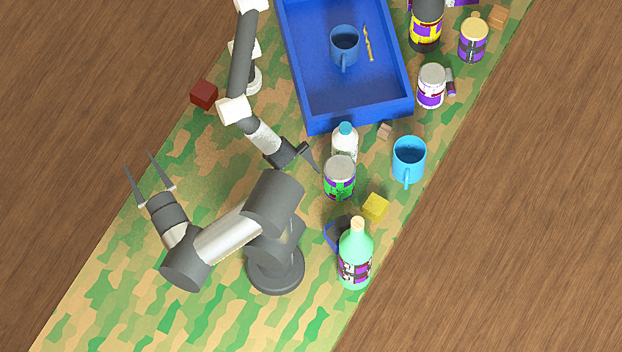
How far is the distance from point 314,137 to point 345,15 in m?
0.34

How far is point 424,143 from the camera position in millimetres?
4239

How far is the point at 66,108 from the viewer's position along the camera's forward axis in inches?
210.71

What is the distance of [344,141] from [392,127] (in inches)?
6.90

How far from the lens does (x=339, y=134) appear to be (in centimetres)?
420.9

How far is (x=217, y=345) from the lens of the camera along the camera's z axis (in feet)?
13.57

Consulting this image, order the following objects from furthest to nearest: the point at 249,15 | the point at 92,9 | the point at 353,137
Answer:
1. the point at 92,9
2. the point at 353,137
3. the point at 249,15

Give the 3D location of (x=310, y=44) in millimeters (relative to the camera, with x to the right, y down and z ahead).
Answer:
(-1, -321, 4465)

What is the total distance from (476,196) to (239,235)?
4.900 ft

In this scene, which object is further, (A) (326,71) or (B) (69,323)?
(A) (326,71)

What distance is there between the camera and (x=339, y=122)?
4.33 metres

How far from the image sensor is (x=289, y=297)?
4186 mm

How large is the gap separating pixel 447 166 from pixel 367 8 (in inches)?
35.17

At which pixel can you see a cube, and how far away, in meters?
(375, 207), 4.232 meters

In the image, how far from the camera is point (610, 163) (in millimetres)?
5279

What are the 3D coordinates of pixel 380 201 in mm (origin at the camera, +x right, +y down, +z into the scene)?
(161, 59, 4239)

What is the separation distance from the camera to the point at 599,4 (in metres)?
5.51

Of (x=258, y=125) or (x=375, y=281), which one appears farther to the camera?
(x=375, y=281)
